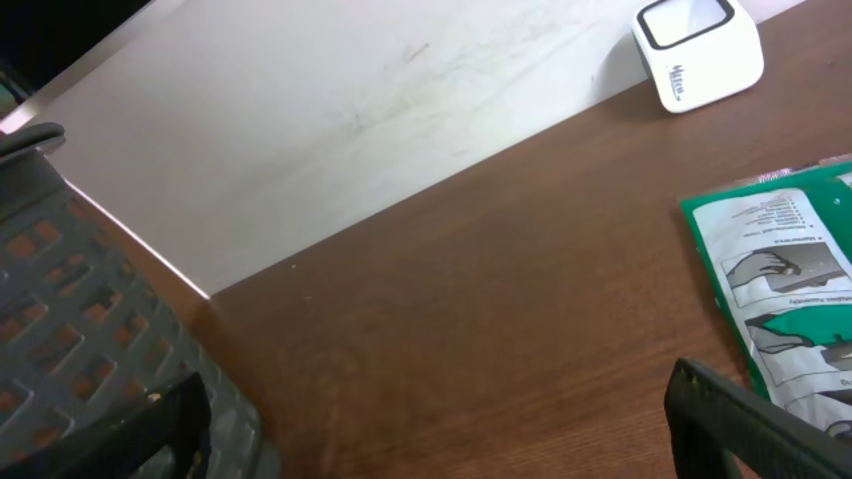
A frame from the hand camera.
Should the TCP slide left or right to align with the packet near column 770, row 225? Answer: right
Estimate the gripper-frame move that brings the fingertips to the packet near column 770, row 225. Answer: 0.212 metres right / 0.036 metres down / 0.171 metres forward
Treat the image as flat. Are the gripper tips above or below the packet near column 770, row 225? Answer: Below
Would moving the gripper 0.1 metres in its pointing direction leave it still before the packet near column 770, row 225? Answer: Yes
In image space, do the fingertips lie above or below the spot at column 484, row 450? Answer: Above
